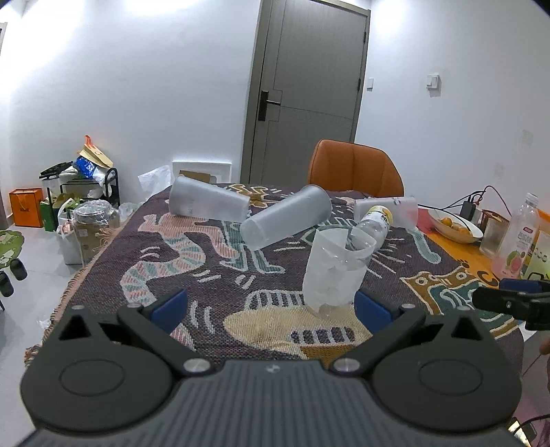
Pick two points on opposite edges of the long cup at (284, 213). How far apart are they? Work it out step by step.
Physical span ≈ 6.5 cm
Opposite edges: (279, 201), (293, 234)
Apparent span = √((293 − 279)² + (234 − 201)²) = 36 px
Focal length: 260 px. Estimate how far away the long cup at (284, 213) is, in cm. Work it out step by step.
Distance = focal length × physical span ÷ apparent span = 260 × 6.5 ÷ 36 = 46.9 cm
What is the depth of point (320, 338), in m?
0.268
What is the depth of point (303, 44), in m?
1.544
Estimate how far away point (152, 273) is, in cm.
32.7
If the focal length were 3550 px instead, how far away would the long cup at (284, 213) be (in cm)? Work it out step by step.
Distance = focal length × physical span ÷ apparent span = 3550 × 6.5 ÷ 36 = 641.0 cm
